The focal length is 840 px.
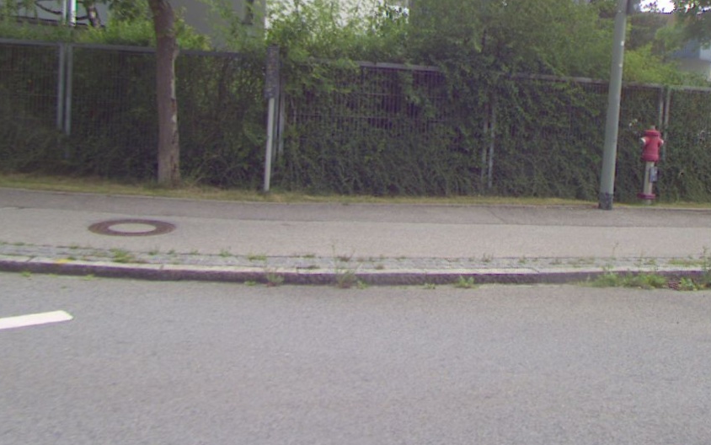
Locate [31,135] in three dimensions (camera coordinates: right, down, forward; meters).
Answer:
(-4.27, -1.12, 11.28)

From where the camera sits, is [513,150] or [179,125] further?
[513,150]

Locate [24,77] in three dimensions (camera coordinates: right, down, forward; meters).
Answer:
(-4.38, -1.86, 11.28)

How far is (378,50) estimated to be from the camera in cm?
1081

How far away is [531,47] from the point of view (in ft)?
36.0

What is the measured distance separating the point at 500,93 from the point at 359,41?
2.10 metres

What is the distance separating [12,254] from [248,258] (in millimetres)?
1801

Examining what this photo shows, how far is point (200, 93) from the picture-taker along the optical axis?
10.8 m

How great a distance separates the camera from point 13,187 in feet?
31.9

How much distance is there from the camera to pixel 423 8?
11395 mm

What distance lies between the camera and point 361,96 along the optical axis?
1106 cm

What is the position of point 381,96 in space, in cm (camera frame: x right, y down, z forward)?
(35, -160, 1096)

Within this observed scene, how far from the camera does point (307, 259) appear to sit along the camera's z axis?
694 cm

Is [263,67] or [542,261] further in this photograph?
[263,67]

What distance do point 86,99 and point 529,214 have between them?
593 cm

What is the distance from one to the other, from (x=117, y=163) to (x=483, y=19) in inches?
202

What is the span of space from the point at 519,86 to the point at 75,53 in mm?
5963

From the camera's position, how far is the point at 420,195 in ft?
35.3

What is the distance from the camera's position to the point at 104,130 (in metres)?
11.2

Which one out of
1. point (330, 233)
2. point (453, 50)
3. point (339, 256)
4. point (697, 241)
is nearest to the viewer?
point (339, 256)

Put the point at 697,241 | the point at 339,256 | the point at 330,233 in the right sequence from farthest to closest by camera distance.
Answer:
1. the point at 697,241
2. the point at 330,233
3. the point at 339,256

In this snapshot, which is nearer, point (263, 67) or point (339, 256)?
point (339, 256)

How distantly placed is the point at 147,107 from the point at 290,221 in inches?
131
